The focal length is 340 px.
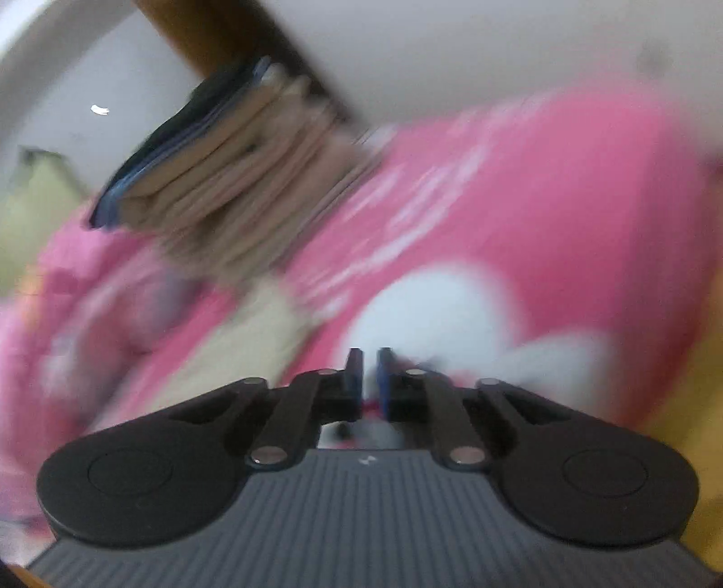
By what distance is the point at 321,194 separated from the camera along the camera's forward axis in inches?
13.88

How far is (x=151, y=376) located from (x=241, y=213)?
0.315m

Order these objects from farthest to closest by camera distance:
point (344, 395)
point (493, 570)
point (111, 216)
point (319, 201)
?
1. point (319, 201)
2. point (111, 216)
3. point (344, 395)
4. point (493, 570)

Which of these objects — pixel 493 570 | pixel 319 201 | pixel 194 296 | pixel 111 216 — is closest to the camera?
pixel 493 570

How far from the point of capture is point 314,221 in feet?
1.168

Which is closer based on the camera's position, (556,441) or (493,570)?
(493,570)

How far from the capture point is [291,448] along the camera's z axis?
0.061 meters

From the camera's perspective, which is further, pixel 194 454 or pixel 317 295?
pixel 317 295

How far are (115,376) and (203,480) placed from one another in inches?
21.96

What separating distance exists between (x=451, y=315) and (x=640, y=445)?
0.125 metres

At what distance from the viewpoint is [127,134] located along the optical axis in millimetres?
1850

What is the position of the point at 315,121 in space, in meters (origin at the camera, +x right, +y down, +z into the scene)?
(-0.057, -0.184, 0.325)

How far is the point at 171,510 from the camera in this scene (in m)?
0.039

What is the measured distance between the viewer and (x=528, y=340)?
0.436 feet

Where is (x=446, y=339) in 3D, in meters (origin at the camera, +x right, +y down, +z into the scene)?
(0.038, 0.023, 0.163)

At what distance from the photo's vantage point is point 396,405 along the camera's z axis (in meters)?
0.095

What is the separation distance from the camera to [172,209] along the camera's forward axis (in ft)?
0.951

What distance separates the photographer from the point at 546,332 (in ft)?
0.423

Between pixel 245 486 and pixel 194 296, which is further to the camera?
pixel 194 296

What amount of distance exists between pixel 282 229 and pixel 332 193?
0.067 meters

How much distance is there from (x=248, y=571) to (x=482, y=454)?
47 mm

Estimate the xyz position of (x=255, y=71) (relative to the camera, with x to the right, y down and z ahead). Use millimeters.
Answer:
(-119, -234, 287)

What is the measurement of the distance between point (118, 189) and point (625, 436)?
1.223 feet
